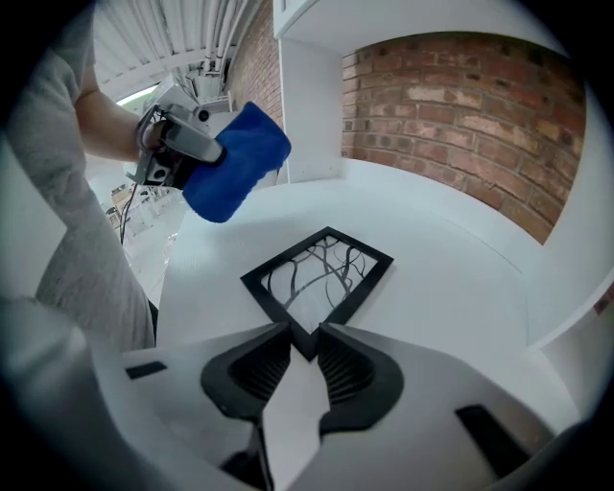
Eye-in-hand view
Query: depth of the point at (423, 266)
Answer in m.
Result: 0.167 metres
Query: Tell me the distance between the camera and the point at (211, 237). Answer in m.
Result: 0.234 metres
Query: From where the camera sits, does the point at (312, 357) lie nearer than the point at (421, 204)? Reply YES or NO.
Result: YES
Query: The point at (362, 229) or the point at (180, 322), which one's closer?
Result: The point at (180, 322)
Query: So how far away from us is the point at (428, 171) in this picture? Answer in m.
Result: 0.331 metres
